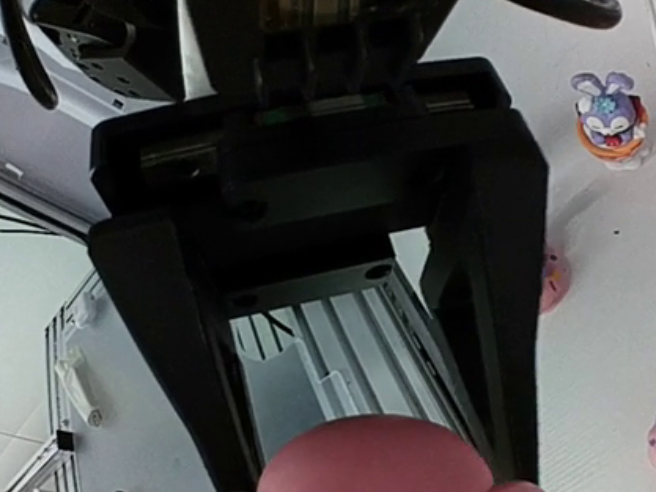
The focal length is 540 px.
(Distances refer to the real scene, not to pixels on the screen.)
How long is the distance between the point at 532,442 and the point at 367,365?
0.322 metres

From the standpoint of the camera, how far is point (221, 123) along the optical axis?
11.7 cm

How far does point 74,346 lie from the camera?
30.77 inches

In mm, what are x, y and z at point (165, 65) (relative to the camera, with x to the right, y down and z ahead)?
(-66, -73, 205)

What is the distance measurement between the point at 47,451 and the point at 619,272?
77.5 cm

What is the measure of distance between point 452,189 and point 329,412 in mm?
337

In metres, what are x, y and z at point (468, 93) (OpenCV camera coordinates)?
(0.034, -0.038, 0.127)

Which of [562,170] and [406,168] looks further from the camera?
[562,170]

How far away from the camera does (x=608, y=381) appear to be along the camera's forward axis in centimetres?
30.8

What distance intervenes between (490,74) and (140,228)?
89mm

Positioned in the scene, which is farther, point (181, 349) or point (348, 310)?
point (348, 310)

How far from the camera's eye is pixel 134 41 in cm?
19.2

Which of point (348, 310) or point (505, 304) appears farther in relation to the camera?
point (348, 310)

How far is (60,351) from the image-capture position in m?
0.814

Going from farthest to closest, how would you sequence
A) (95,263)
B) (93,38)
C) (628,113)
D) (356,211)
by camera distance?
(628,113)
(93,38)
(356,211)
(95,263)

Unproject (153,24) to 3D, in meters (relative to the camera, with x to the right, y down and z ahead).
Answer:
(-0.068, -0.084, 0.188)

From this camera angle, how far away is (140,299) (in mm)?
102

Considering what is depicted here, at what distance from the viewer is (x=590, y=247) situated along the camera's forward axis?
13.84 inches

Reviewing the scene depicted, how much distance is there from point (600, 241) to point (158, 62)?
30.6 cm

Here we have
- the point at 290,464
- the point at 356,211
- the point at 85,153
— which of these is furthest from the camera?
the point at 85,153

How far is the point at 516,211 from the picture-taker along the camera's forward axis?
0.109 meters

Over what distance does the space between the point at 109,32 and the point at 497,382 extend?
191 mm

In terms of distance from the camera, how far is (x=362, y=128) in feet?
0.373
